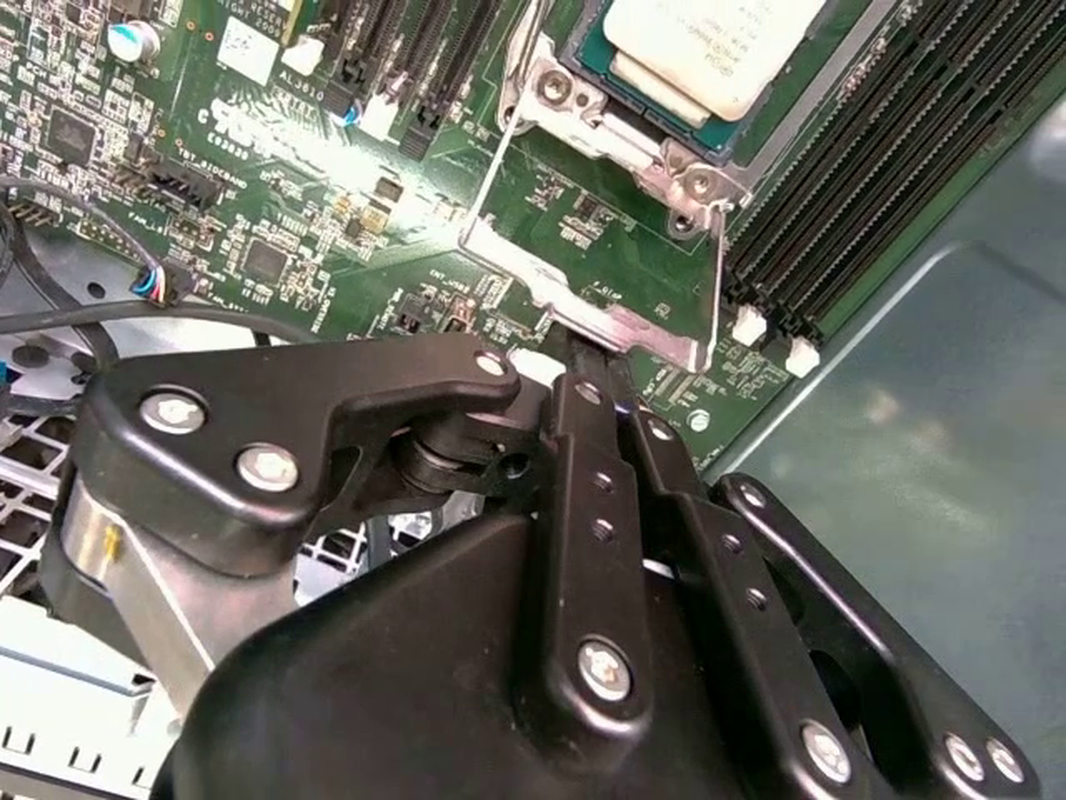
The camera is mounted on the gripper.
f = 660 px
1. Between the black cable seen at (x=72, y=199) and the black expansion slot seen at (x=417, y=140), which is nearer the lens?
black expansion slot
